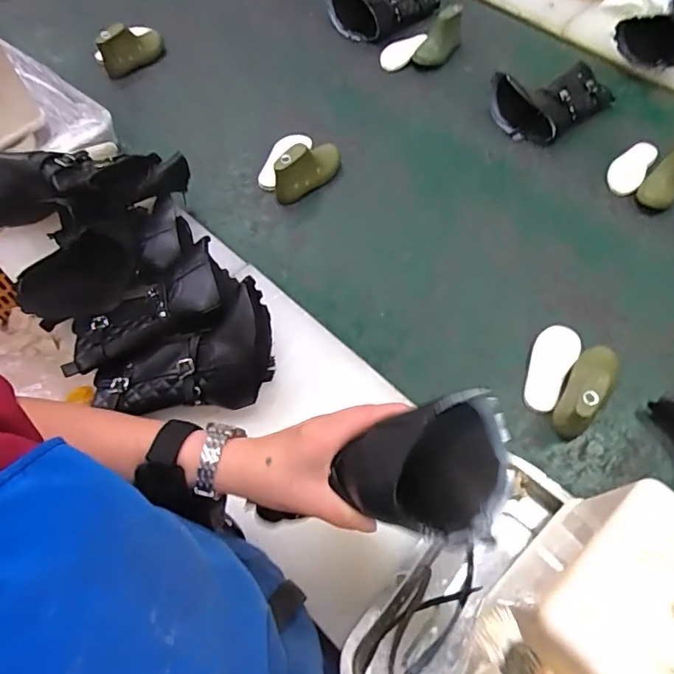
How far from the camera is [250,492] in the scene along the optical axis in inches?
14.21

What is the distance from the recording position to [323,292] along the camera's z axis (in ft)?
2.46

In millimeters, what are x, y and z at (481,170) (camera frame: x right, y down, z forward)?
(242, -279, 855)

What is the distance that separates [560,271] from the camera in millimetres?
768

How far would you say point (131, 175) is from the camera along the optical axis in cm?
63.3

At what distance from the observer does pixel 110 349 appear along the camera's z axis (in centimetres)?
58.5

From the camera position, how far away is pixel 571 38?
3.483ft

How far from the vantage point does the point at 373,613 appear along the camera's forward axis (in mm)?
489

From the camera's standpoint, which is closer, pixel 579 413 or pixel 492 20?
pixel 579 413

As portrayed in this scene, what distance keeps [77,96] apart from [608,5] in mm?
1044

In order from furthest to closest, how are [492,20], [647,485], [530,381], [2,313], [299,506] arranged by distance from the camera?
[2,313]
[492,20]
[530,381]
[647,485]
[299,506]

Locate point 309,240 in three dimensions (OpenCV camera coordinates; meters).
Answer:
(-0.043, -0.150, 0.789)

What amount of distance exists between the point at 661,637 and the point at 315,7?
117.1 centimetres

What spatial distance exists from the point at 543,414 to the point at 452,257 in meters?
0.27

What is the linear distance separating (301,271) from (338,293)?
67 millimetres

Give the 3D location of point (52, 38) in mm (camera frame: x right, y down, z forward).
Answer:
(-556, -583, 997)

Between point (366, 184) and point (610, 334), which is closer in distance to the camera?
point (610, 334)

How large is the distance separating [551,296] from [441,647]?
490mm

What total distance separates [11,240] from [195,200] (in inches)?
10.91

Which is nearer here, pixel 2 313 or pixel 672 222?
pixel 672 222

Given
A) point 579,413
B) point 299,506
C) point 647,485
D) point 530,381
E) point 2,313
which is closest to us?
point 299,506

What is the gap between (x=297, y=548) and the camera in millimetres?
510

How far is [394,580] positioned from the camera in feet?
1.65
